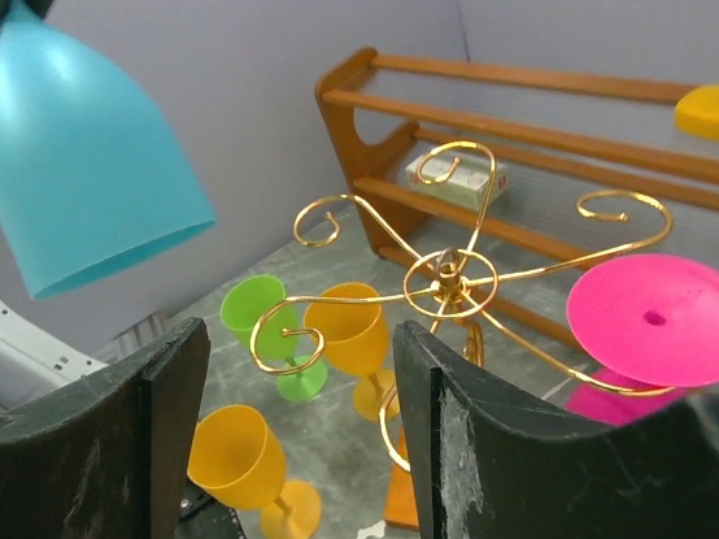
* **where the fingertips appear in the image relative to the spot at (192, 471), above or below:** Above.
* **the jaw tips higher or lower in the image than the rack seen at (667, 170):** Lower.
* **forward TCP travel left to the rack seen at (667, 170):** 20 cm.
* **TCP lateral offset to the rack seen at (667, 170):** 25 cm right.
